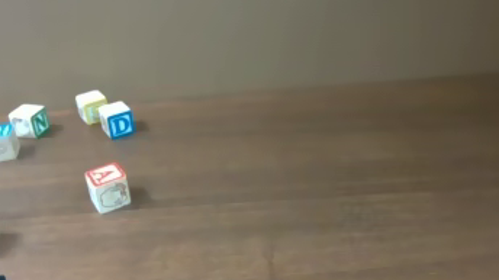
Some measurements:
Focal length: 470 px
> How wide should I open the fingers to get around the animal-marked cube at [106, 179]? I need it in cm.
About 3.2 centimeters across.
> Let me know the depth of the animal-marked cube at [106, 179]. I need it in cm.
Looks like 42.0 centimeters.
